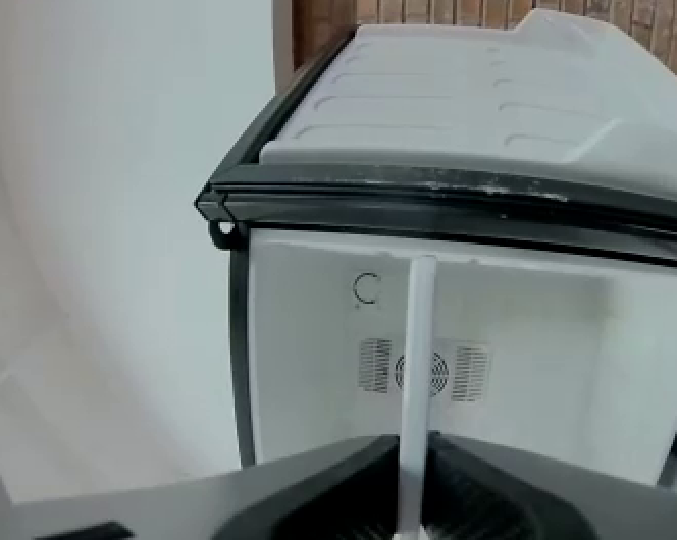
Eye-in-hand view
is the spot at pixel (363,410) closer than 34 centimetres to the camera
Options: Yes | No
No

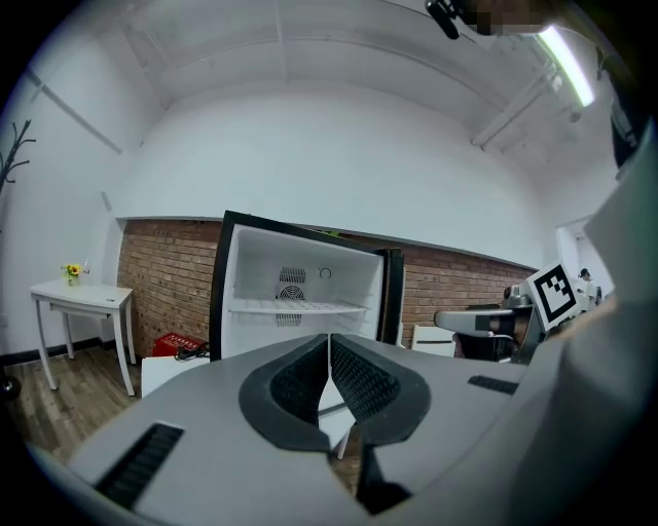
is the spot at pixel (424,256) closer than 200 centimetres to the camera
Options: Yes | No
Yes

